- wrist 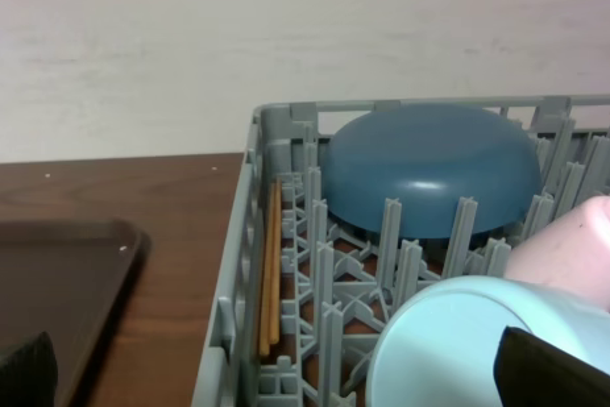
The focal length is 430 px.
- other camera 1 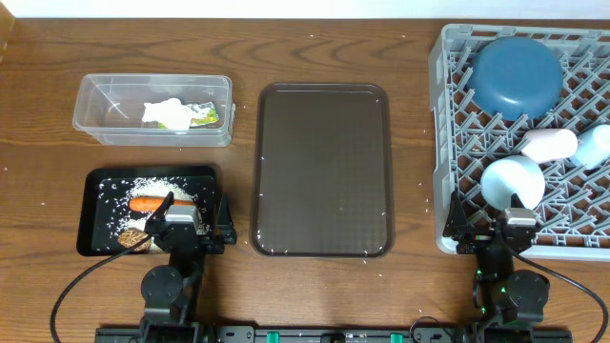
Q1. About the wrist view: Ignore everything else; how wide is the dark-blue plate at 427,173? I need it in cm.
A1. 18.0 centimetres

